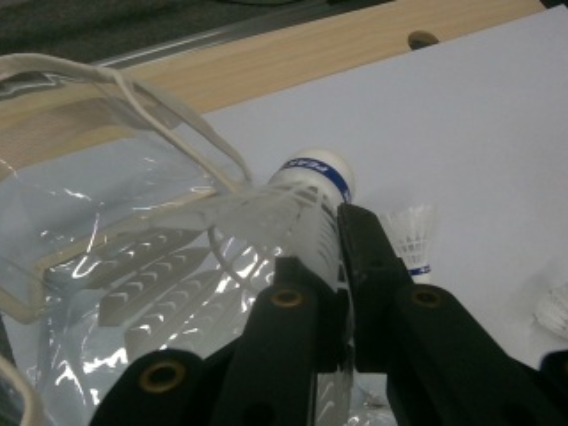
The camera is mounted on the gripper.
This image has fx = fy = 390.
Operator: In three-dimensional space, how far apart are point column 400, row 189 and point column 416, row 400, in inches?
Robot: roughly 14.4 in
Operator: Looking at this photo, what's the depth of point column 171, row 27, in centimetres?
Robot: roughly 129.8 cm
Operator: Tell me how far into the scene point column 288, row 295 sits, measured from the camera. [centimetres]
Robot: roughly 7.5 cm
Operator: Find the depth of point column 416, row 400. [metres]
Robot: roughly 0.063 m
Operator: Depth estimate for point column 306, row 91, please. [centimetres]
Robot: roughly 44.0 cm
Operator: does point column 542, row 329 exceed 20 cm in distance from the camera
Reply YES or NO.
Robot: YES
